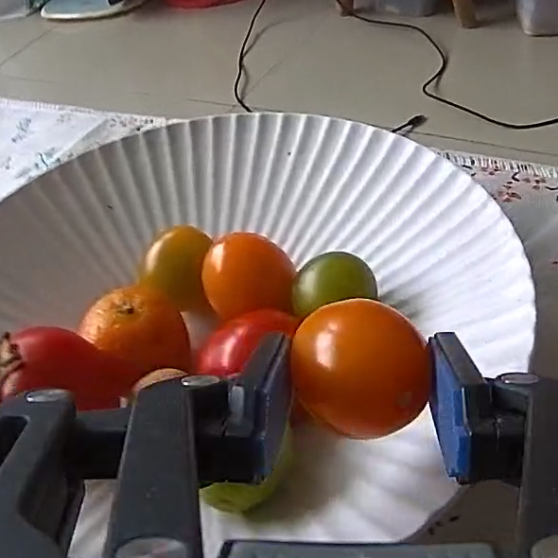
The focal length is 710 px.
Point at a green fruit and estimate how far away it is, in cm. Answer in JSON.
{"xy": [335, 275], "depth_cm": 20.8}
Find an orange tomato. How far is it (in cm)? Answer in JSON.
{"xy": [361, 369], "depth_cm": 13.1}
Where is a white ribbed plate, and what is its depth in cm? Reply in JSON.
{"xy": [308, 181], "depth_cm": 26.4}
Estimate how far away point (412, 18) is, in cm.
116.2
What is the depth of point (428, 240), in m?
0.23
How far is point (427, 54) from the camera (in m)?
1.07
